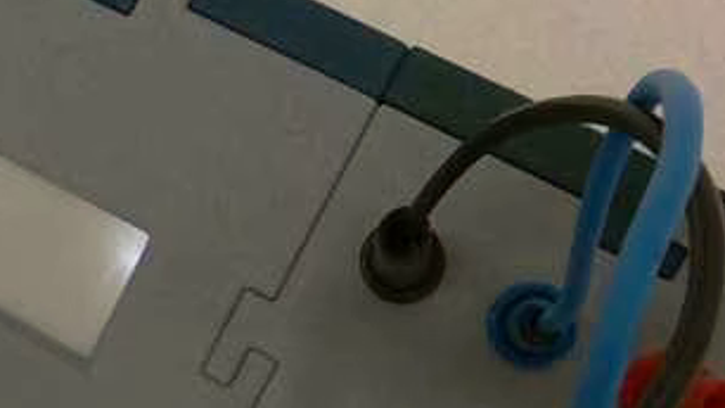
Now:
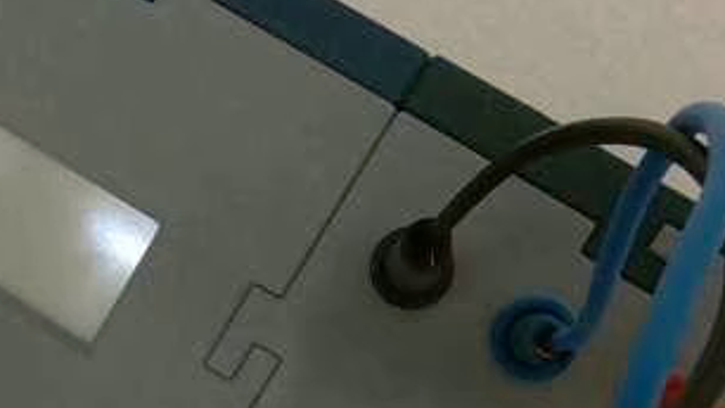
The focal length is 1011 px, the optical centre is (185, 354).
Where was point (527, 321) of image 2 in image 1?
[521, 306]
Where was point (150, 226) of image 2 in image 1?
[140, 237]
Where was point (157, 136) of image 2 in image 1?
[141, 147]
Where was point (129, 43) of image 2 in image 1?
[108, 58]
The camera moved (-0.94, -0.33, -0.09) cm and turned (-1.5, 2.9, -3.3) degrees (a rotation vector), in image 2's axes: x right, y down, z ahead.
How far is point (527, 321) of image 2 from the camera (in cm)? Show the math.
In image 1: (521, 306)
Lens distortion: small
Without the rotation = (521, 306) rotated by (1.5, -2.9, 3.3) degrees = (468, 298)
Disparity in x = 468 − 527 = -59 px
Pixels from centre = 468 − 185 = 283 px
Depth = (focal length × move right − pixels from centre × move ahead) / disparity = (1011 × (-0.94) − 283 × (-0.09)) / (-59) = (-950.34 − (-25.47)) / (-59) = -924.87 / (-59) = 15.7 cm
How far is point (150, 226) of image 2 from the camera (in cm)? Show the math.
In image 1: (140, 237)
Lens distortion: small
Without the rotation = (140, 237) rotated by (1.5, -2.9, 3.3) degrees = (96, 206)
Disparity in x = 96 − 150 = -54 px
Pixels from centre = 96 − 185 = -89 px
Depth = (focal length × move right − pixels from centre × move ahead) / disparity = (1011 × (-0.94) − (-89) × (-0.09)) / (-54) = (-950.34 − 8.01) / (-54) = -958.35 / (-54) = 17.7 cm
